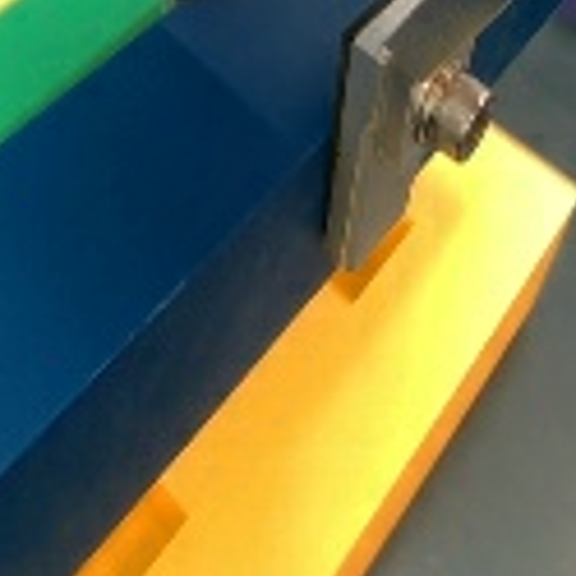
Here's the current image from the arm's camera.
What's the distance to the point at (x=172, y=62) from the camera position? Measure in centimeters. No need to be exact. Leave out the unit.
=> 13
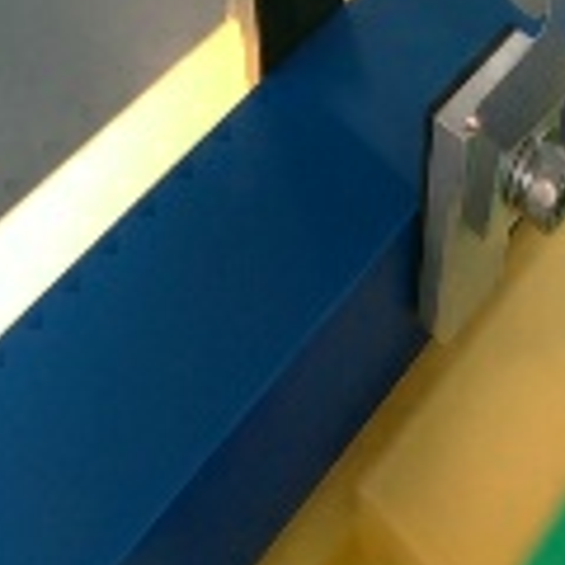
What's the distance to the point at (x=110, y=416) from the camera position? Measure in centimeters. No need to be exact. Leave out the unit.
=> 12
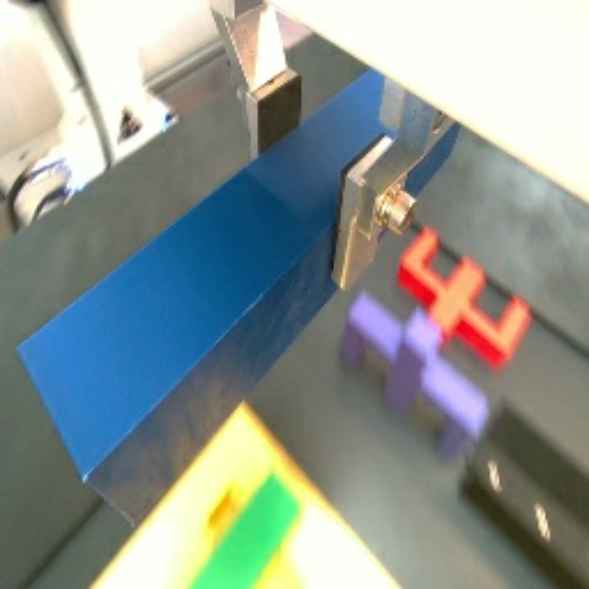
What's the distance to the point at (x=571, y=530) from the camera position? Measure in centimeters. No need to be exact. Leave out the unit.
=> 36
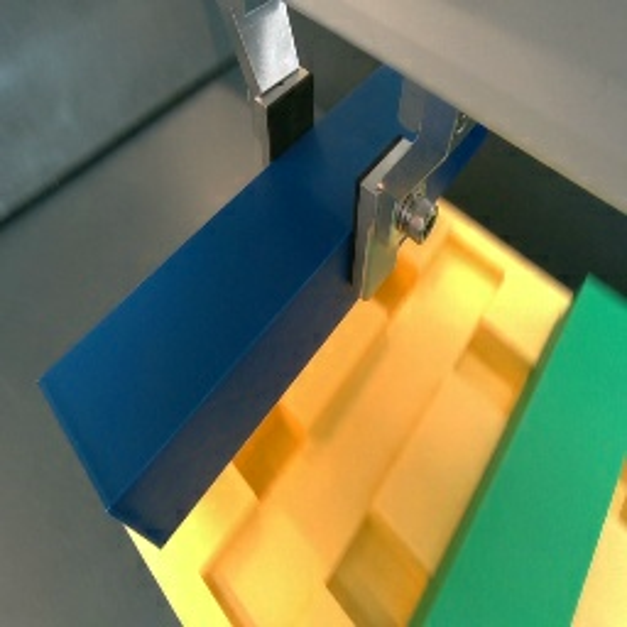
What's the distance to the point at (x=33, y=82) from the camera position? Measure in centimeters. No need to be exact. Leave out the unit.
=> 33
